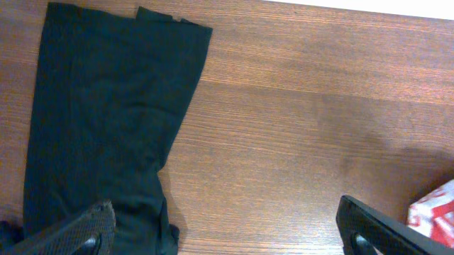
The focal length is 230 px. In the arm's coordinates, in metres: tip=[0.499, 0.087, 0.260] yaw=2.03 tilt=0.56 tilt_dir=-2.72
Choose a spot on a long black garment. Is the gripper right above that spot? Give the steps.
Long black garment: at (120, 64)
Spot straight below the gripper: (223, 166)
Error right in the image: about -0.164 m
Error up in the image: about 0.160 m
Image right, in the arm's axes = (cos(yaw), sin(yaw)) = (cos(2.03), sin(2.03)) = (-0.443, 0.896)
Image up, in the arm's axes = (-sin(yaw), cos(yaw)) = (-0.896, -0.443)
Move = error right * image right + error up * image up = -0.164 * (-0.443, 0.896) + 0.160 * (-0.896, -0.443) = (-0.071, -0.218) m
Goal = tip + move = (0.499, 0.087) + (-0.071, -0.218) = (0.428, -0.131) m
Distance to move = sqrt((-0.071)^2 + (-0.218)^2) = 0.229 m
Lined up (within 0.02 m)? 0.229 >= 0.02, so no
